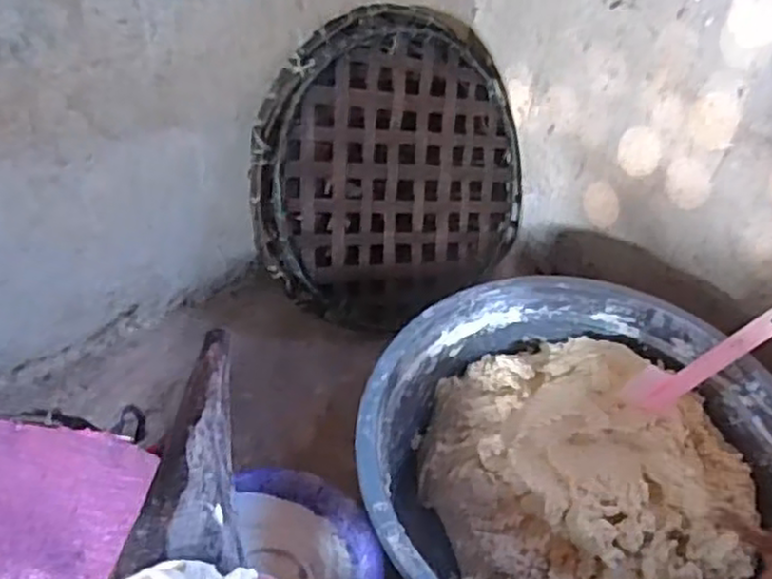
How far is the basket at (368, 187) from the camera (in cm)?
89.3
